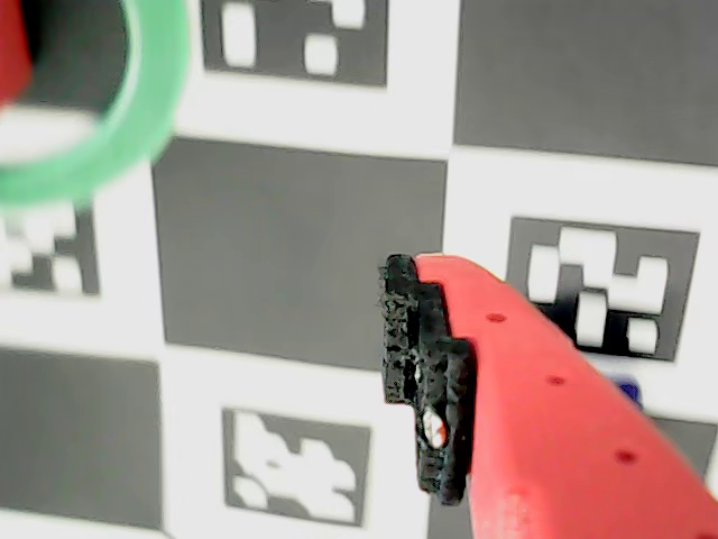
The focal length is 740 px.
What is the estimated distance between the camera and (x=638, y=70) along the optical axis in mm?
124

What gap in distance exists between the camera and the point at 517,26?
4.89 inches

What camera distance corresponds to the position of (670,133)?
0.13 m

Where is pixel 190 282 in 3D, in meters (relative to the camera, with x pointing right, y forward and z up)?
(-0.041, 0.156, -0.004)

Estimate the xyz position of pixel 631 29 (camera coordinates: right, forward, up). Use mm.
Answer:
(42, 121, 40)

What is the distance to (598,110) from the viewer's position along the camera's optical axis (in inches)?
5.03

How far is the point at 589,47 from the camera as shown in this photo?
0.12 meters

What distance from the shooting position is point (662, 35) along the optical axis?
121mm

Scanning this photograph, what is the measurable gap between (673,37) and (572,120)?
0.072 ft

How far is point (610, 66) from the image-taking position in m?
0.12

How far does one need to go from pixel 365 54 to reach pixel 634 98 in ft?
0.16

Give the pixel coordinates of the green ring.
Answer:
(135, 124)

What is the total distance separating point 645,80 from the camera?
12.4cm
